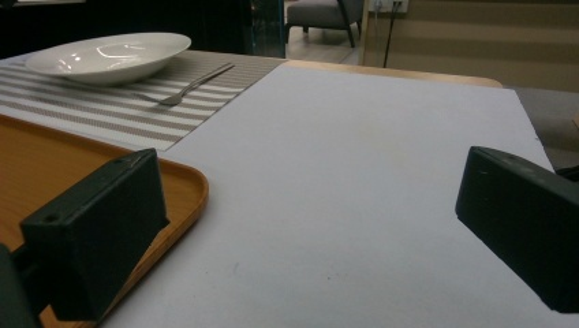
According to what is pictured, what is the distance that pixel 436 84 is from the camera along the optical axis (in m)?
0.38

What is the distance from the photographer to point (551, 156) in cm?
145.3

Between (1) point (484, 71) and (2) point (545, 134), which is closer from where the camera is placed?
(1) point (484, 71)

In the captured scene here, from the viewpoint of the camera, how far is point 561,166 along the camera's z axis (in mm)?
1382

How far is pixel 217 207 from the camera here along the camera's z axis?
0.664 ft

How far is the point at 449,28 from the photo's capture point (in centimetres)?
130.9

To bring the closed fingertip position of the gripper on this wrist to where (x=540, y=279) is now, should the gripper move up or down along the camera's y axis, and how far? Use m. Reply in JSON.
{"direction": "down", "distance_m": 0.020}

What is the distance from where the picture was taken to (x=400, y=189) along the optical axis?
8.30 inches

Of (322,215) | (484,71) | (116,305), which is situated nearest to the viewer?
(116,305)

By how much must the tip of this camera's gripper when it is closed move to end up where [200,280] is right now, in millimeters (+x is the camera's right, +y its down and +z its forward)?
(-56, 55, 43)

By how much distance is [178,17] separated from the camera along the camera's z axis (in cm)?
128.1

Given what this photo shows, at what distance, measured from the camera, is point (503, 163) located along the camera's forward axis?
0.251ft

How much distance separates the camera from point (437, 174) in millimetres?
223

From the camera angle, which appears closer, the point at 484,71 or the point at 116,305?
the point at 116,305

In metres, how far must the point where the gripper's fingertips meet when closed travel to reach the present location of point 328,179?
0.11

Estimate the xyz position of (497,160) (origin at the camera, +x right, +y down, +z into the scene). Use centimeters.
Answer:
(5.5, -0.1, 7.8)

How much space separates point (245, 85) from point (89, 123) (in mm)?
183

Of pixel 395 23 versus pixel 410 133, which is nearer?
pixel 410 133

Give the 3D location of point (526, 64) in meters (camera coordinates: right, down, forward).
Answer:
(1.032, -0.429, 1.280)

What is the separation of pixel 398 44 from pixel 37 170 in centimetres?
148.7

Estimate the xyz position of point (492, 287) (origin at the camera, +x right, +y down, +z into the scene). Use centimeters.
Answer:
(10.1, 6.1, 14.6)

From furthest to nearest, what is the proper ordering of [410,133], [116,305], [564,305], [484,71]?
[484,71]
[410,133]
[116,305]
[564,305]

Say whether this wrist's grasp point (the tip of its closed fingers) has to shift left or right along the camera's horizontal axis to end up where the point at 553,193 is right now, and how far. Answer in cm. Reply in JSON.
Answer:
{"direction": "right", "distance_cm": 4.8}

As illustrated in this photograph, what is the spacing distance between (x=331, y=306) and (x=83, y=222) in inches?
4.67

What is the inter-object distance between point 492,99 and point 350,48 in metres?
3.12

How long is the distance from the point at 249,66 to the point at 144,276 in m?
0.37

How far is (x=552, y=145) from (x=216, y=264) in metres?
1.97
